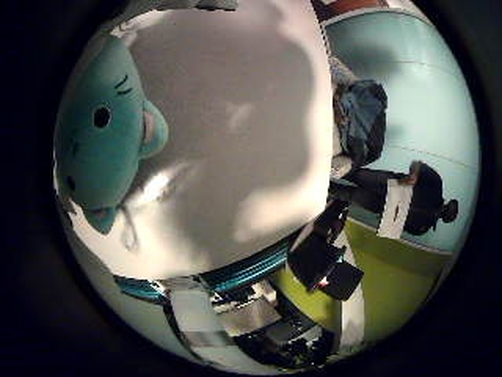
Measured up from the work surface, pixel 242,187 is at 0.0 cm.
